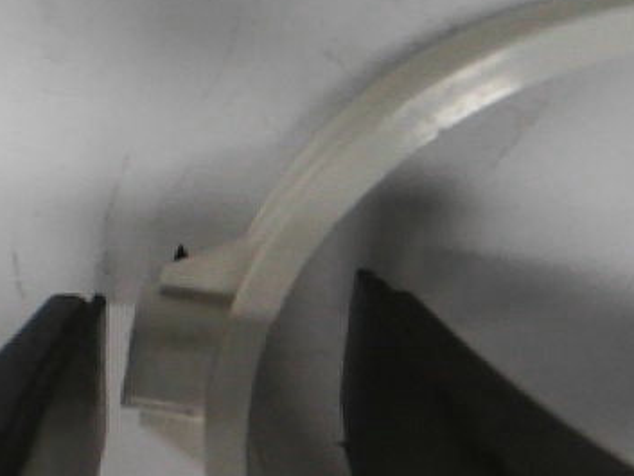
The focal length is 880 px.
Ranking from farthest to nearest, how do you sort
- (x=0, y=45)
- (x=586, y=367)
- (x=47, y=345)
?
(x=586, y=367) → (x=0, y=45) → (x=47, y=345)

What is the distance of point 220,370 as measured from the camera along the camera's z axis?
0.123 meters

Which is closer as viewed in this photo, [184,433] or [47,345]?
[47,345]

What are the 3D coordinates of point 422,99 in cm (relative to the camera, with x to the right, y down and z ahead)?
(1.4, -1.8, 11.4)

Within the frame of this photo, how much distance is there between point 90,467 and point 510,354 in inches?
2.64

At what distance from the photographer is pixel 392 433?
11.1 cm

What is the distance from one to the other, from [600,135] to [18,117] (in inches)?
3.42

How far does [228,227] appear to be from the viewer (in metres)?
0.135

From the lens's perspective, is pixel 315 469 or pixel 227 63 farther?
pixel 315 469

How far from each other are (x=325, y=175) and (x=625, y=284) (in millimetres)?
55

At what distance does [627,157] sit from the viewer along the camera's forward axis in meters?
0.136

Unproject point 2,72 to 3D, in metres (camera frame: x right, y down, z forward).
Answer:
(-0.047, -0.024, 0.126)

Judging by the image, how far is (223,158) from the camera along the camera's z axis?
0.433ft

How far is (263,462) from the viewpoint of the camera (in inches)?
5.81

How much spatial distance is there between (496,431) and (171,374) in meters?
0.053

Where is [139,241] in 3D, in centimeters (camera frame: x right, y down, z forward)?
(-2.7, 0.1, 13.5)

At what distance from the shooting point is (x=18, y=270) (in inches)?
5.32

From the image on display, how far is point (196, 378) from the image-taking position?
0.125 meters

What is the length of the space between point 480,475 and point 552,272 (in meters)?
0.062

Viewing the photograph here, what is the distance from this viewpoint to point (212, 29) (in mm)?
126

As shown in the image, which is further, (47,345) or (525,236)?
(525,236)

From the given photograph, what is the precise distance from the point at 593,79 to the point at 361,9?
1.39 inches

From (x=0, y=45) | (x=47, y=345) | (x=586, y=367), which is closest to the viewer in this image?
(x=47, y=345)
